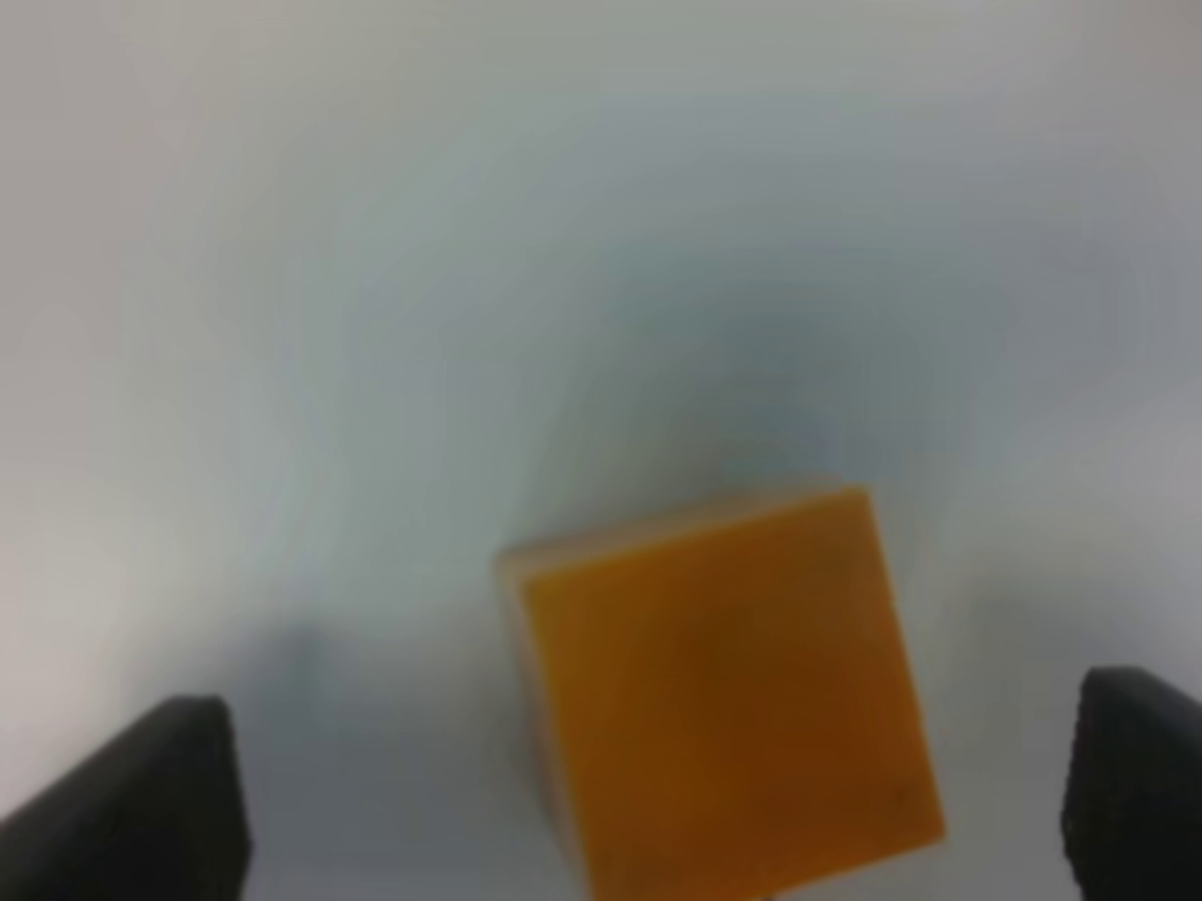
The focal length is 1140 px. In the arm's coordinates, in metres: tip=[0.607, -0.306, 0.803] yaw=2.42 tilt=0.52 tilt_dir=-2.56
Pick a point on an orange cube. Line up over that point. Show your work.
Orange cube: at (724, 695)
Going straight down, the gripper lands at: (625, 734)
Gap right in the image ≈ 0.011 m
Gap up in the image ≈ 0.004 m
Image right, in the arm's axes = (cos(yaw), sin(yaw)) = (cos(2.42), sin(2.42)) = (-0.751, 0.661)
Image up, in the arm's axes = (-sin(yaw), cos(yaw)) = (-0.661, -0.751)
Move = gap right × image right + gap up × image up = 0.011 × (-0.751, 0.661) + 0.004 × (-0.661, -0.751) = (-0.011, 0.004) m
Target = tip + move = (0.607, -0.306) + (-0.011, 0.004) = (0.596, -0.302) m
Length of the move = √((-0.011)² + 0.004²) = 0.012 m
Lined up before the move (within 0.02 m)? 0.012 < 0.02, so yes
